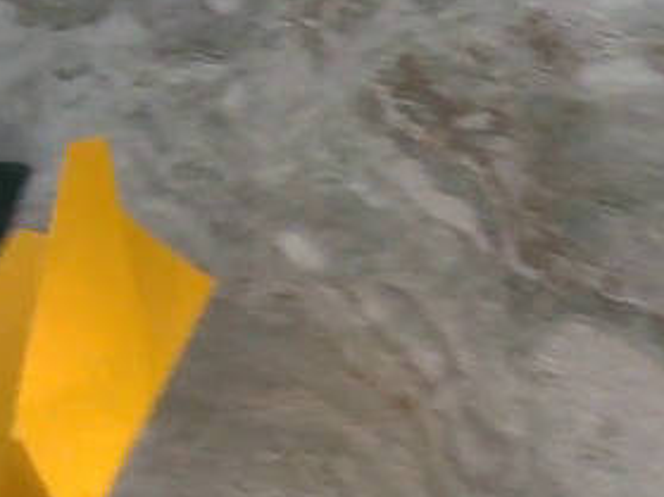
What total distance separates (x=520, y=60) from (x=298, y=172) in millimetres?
118

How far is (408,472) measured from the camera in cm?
33.1

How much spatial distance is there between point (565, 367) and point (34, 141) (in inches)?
16.75

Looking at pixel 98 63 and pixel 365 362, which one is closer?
pixel 365 362

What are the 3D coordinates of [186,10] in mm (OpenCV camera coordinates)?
(-79, -132, 549)

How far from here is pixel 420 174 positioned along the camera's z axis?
37.9 cm

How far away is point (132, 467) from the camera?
0.440 m

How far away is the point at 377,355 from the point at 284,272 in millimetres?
73

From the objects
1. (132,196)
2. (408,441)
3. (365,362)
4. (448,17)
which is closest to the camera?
(408,441)

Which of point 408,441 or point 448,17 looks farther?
point 448,17

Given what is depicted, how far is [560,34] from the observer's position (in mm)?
354

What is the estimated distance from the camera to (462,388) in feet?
1.072

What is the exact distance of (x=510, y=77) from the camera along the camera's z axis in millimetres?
364

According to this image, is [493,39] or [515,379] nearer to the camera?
[515,379]

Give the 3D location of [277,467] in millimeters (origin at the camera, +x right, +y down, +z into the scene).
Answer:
(-21, 88, 377)

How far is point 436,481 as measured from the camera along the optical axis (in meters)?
0.321

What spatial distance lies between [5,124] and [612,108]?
0.455 meters

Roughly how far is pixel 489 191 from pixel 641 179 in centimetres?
6.3

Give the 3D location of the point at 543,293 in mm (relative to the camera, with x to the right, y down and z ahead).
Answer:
(74, 16, 317)

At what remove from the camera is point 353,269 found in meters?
0.386

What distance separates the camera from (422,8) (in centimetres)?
41.3

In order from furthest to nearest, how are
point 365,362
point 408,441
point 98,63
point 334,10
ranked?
point 98,63
point 334,10
point 365,362
point 408,441

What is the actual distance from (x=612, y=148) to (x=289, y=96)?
184 millimetres
